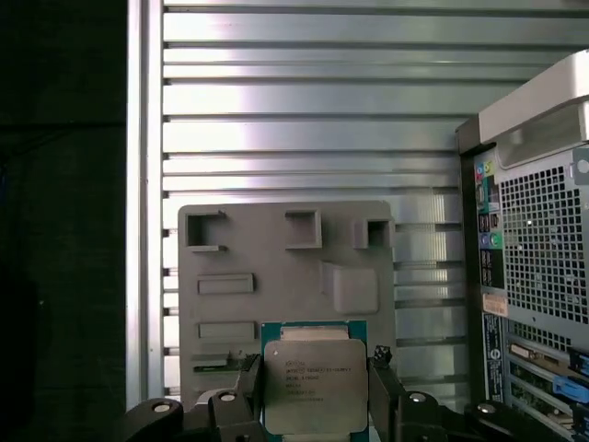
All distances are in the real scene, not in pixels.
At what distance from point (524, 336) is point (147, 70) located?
451 mm

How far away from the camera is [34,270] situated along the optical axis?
45.89 inches

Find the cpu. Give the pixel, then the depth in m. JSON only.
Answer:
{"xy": [313, 391], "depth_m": 0.150}

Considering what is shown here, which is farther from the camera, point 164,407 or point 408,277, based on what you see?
point 408,277

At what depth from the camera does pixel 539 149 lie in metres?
0.28

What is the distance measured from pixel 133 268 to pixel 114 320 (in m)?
0.94

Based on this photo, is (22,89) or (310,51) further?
(22,89)

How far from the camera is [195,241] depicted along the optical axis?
350 millimetres

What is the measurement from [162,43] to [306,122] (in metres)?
0.17

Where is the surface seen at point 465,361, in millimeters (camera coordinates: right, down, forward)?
(181, 142, 380)

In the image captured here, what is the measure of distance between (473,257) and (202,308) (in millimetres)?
277

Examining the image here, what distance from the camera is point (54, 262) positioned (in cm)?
117.0

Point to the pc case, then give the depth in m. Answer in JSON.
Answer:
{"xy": [534, 277], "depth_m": 0.295}

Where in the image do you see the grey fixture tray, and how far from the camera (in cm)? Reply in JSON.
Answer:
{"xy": [276, 248], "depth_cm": 37.0}

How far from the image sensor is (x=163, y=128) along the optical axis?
1.244 ft

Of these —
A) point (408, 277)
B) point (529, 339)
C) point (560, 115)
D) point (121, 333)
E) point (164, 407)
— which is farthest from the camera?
point (121, 333)

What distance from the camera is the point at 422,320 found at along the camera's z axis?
381 millimetres

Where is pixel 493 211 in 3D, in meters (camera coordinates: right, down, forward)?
(0.190, -0.014, 0.343)

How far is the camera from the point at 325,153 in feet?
1.26

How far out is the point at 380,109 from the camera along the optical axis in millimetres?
389
